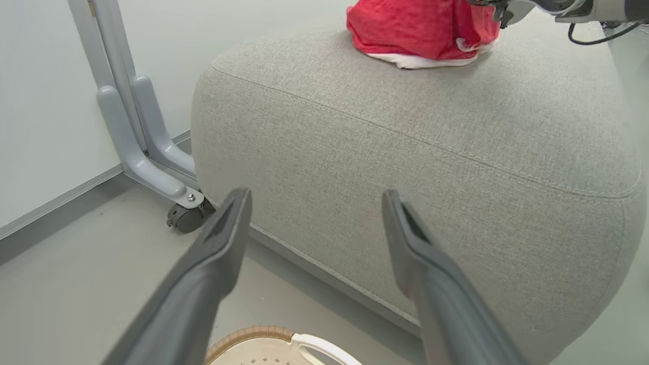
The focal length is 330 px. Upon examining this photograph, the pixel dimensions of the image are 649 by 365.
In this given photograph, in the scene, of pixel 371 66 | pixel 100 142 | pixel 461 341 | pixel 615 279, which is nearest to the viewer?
pixel 461 341

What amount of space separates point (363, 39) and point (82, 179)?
1.931 ft

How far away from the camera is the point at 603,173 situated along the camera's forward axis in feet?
0.985

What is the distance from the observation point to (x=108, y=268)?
570 mm

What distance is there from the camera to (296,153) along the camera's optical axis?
398mm

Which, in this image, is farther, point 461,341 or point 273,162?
point 273,162

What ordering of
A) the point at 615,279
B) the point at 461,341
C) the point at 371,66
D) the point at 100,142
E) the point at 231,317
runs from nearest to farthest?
the point at 461,341, the point at 615,279, the point at 371,66, the point at 231,317, the point at 100,142

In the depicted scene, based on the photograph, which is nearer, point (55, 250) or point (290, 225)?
point (290, 225)

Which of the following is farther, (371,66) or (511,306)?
(371,66)

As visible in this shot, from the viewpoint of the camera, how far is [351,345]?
506 millimetres

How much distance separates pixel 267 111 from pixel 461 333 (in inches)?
14.81

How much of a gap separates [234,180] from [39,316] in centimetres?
39.7

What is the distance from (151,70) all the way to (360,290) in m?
0.603

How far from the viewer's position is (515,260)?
0.312 m

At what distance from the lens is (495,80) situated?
384 mm

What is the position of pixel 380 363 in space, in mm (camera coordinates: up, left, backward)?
(-280, -87, -488)

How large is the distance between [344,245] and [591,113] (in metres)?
0.301

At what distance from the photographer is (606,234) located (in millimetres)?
289

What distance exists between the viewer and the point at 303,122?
1.282 feet

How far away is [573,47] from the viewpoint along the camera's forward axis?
48.8 centimetres

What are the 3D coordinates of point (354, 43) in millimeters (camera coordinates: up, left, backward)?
(185, -40, -453)

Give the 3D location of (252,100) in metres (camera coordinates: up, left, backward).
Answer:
(0.105, 0.092, -0.425)

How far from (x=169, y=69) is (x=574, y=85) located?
0.713 m
